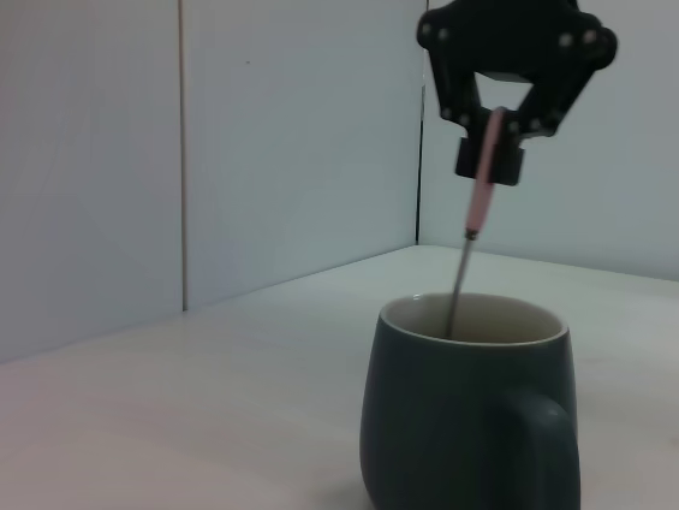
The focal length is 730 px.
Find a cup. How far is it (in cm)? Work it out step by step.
Pixel: (464, 414)
Edges: (363, 401), (575, 401)
Size in pixels = 575 − 363 = 212 px
True size ≈ 8.4 cm
Depth = focal length × true size / size in pixels = 730 × 8.4 / 212 = 28.9 cm
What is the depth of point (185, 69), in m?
0.58
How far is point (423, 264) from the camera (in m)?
0.85
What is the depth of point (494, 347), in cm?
26.5
